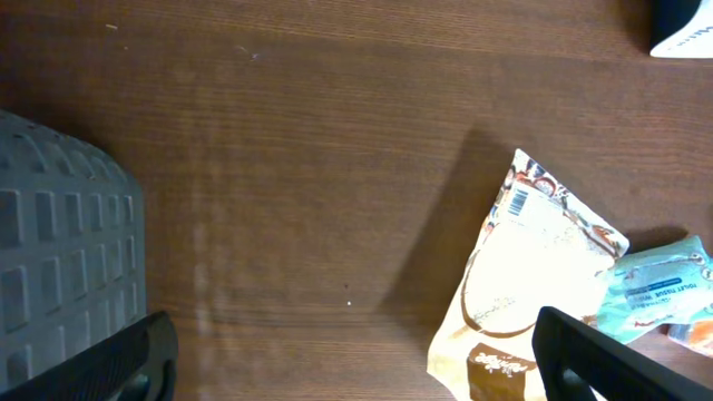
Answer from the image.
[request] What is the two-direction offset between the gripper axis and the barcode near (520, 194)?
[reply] right 14.5 cm; down 6.3 cm
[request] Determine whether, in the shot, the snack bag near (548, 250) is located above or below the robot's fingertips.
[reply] above
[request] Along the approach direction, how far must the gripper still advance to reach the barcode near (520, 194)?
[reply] 22.0 cm
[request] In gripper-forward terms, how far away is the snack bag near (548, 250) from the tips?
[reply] 19.6 cm
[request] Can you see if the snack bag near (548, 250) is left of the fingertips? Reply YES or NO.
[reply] NO
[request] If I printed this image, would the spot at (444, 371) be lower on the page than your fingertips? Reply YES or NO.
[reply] YES
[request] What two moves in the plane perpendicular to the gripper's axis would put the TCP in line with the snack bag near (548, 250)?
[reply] right 16.8 cm; down 10.6 cm
